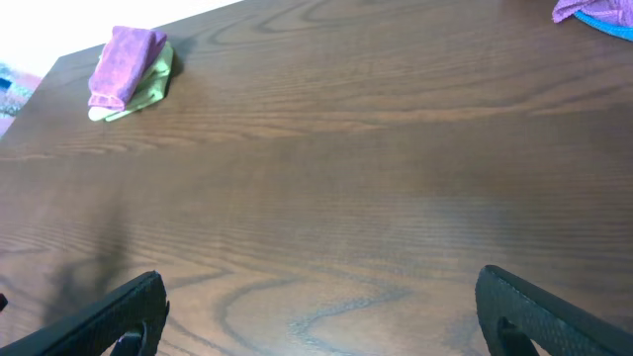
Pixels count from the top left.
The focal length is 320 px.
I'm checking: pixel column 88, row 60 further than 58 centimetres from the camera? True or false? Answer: True
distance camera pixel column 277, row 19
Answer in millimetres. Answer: Somewhere near 562 millimetres.
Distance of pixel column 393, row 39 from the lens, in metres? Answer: That's 0.432 metres.
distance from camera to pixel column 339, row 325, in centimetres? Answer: It's roughly 29.3 centimetres from the lens.
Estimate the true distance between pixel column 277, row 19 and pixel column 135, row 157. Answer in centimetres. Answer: About 34.0 centimetres, straight-line.
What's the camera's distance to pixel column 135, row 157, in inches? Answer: Pixel column 135, row 157 sits about 21.1 inches away.
